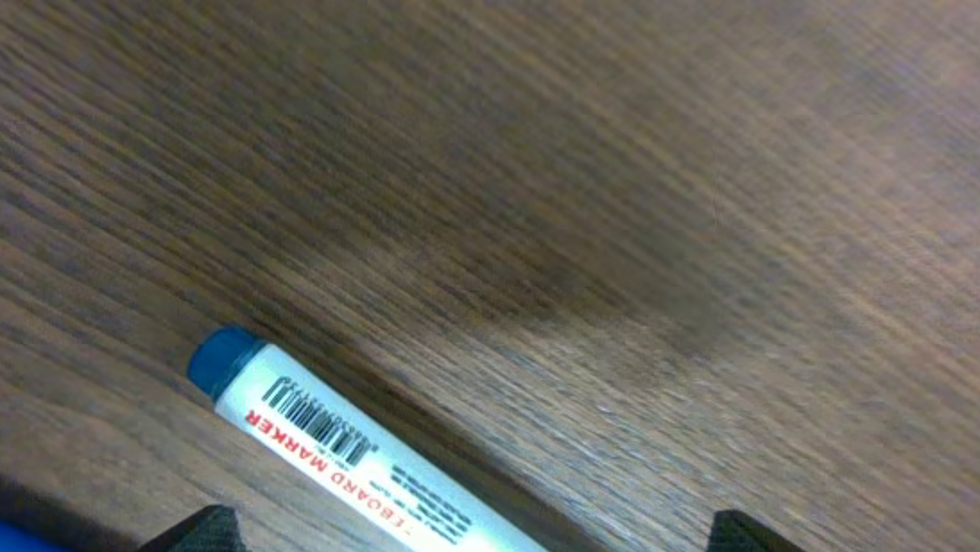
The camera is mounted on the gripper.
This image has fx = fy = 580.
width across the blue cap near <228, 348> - 1.3 cm
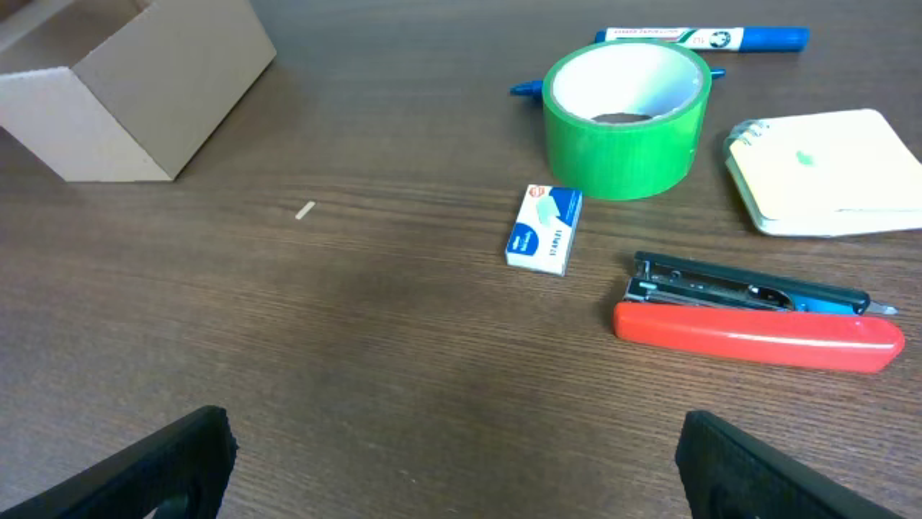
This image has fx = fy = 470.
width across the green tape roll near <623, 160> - 8.2 cm
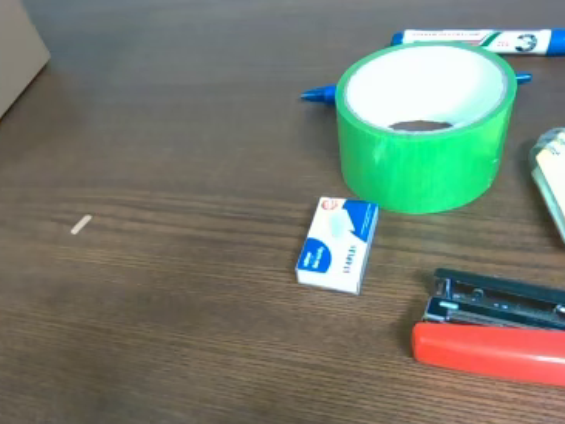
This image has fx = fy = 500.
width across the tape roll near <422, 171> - 8.2 cm
